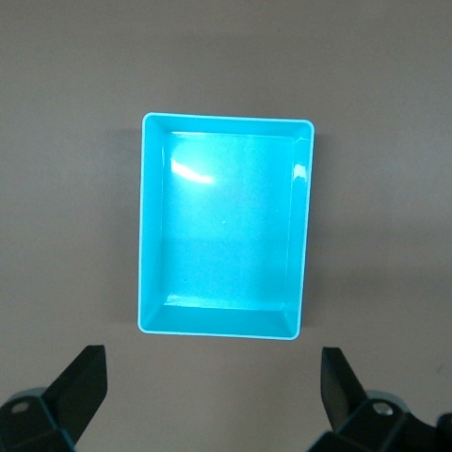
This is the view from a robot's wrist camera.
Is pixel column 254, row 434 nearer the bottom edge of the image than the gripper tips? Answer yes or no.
yes

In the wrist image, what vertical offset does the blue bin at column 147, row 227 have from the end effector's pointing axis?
up: 32 mm

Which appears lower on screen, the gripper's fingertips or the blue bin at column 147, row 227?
the gripper's fingertips

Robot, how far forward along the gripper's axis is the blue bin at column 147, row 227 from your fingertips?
390 mm

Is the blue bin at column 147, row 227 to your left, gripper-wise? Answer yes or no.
yes

